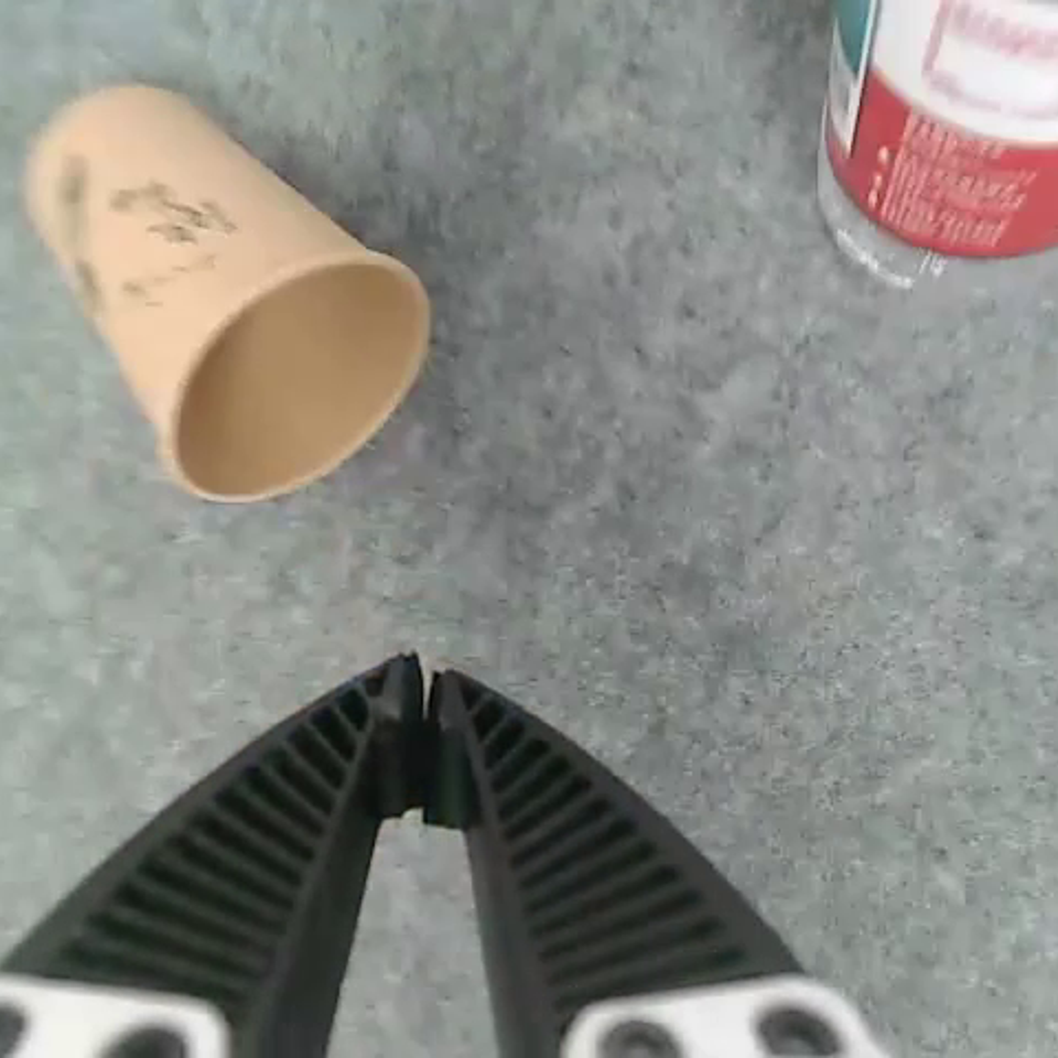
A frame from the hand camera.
Prompt: How much jaw opening does the lone paper cup at pixel [241, 298] require?
Response: 0.060 m.

Prompt: Distance, the red-labelled container at pixel [990, 122] to the lone paper cup at pixel [241, 298]?
Response: 0.138 m.

Prompt: Tell me: the lone paper cup at pixel [241, 298] or the red-labelled container at pixel [990, 122], which is nearer the camera?
Response: The red-labelled container.

